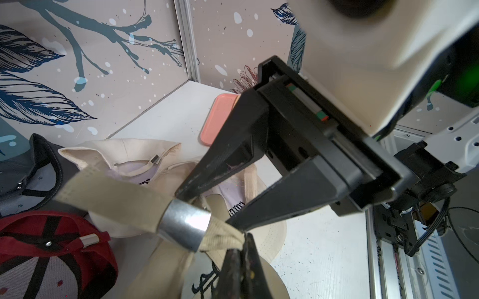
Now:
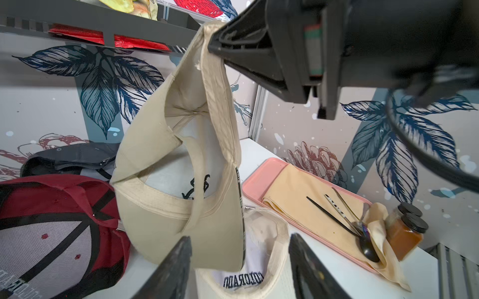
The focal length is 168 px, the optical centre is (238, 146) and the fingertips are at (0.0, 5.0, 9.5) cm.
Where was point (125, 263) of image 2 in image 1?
[114, 265]
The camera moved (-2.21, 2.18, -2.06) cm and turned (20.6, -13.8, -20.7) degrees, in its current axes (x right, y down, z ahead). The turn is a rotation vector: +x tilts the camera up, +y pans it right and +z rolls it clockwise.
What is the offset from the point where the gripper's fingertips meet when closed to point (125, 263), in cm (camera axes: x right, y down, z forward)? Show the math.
Same point in image 1: (114, 265)
Lens distortion: small, but non-square pixels can throw off triangulation
Depth: about 26.0 cm
Right of the camera: about -17.5 cm
Down from the camera: about 17.0 cm
From the fingertips = (right, down, depth) - fingertips = (-17.5, 17.0, 26.0) - (0.0, 5.0, 9.5) = (-17.5, 12.0, 16.5) cm
Between the fingers? no
